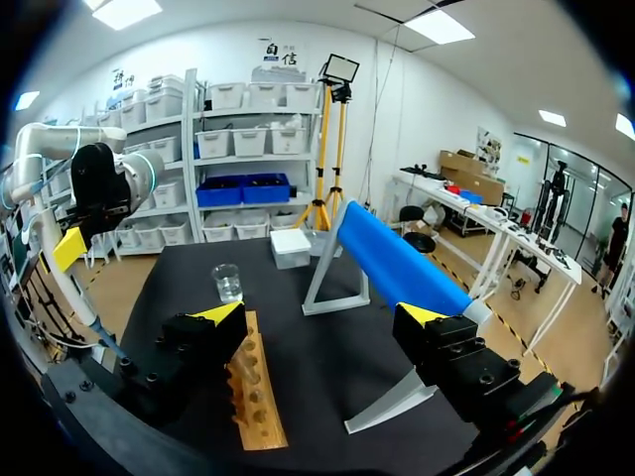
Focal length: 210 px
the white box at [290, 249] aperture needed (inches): 4
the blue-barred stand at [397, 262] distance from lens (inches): 9
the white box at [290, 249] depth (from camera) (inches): 23
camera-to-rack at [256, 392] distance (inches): 8
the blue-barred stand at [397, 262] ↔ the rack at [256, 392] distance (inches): 10
